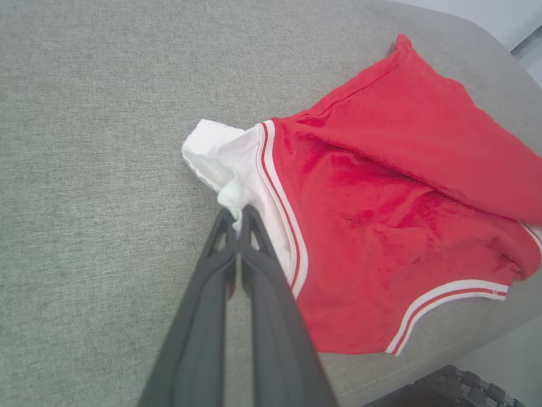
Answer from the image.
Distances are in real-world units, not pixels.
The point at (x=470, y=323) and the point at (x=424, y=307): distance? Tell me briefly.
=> Roughly 5.6 centimetres.
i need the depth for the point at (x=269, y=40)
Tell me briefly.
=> Close to 28.9 centimetres.
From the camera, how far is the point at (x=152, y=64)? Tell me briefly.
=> 22.5 centimetres.
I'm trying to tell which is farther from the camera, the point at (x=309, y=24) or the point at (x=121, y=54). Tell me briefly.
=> the point at (x=309, y=24)
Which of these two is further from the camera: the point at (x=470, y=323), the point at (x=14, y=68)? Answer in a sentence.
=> The point at (x=470, y=323) is further.
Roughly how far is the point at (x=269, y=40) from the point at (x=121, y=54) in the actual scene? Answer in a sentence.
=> The distance is about 15.1 centimetres.
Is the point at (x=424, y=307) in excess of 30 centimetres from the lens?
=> no
